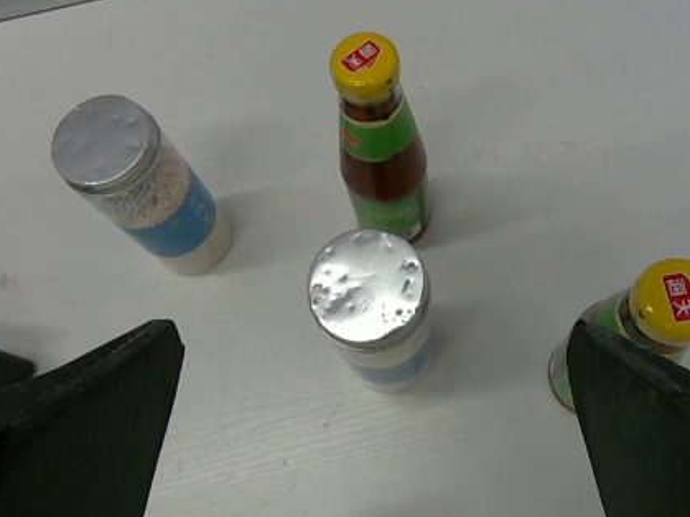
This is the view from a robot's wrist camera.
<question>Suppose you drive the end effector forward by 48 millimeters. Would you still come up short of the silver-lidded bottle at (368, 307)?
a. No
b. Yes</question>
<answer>b</answer>
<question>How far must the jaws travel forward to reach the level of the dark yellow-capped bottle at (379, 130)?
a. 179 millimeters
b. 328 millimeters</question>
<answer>a</answer>
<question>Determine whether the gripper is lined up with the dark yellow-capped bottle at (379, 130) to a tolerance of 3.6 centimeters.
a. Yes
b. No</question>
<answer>b</answer>
